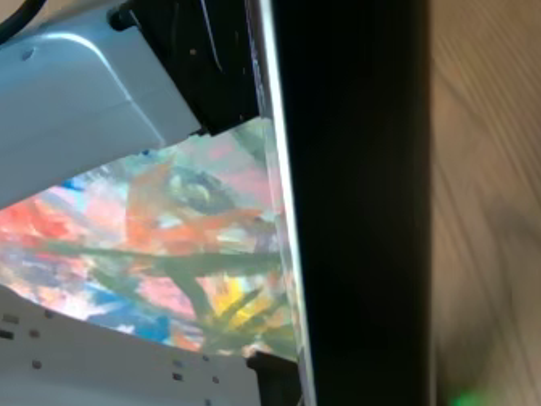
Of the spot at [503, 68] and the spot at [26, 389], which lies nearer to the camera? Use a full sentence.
Measured from the camera, the closer of the spot at [503, 68] and the spot at [26, 389] is the spot at [26, 389].
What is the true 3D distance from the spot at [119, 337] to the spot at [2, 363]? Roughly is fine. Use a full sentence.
The real-world distance between the spot at [119, 337] and the spot at [2, 363] is approximately 7 centimeters.
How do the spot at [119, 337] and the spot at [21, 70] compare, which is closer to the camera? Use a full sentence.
Of the spot at [119, 337] and the spot at [21, 70], the camera is closer to the spot at [21, 70].
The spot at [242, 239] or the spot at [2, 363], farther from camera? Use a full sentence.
For the spot at [242, 239] versus the spot at [2, 363], the deeper object is the spot at [242, 239].
